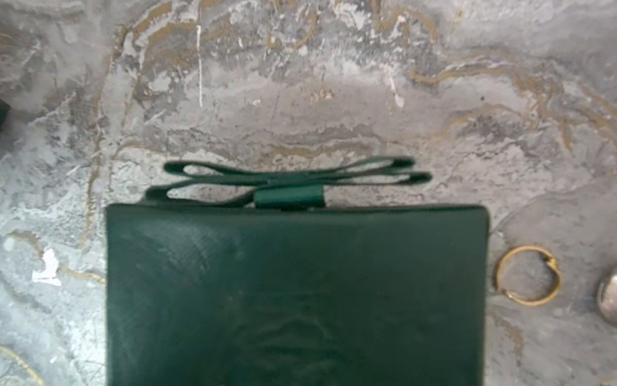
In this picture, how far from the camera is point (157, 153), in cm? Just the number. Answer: 14.5
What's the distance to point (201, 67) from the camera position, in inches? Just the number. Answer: 5.6
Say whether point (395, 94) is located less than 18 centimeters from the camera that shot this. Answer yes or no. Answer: Yes.
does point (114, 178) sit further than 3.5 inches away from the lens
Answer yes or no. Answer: Yes.
